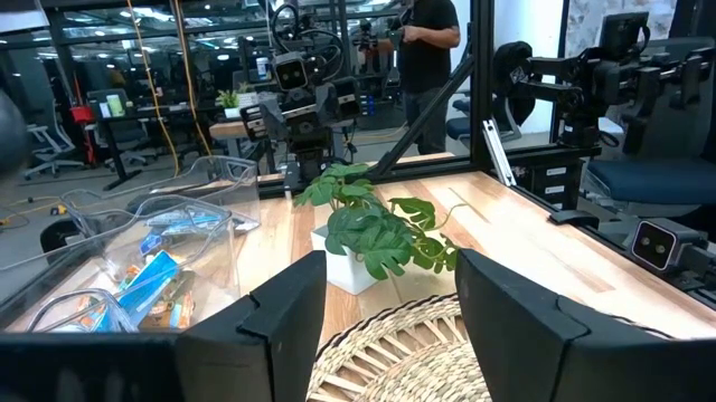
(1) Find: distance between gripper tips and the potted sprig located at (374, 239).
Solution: It measures 223 millimetres.
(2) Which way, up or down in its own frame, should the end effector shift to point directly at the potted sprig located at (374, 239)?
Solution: Move down.
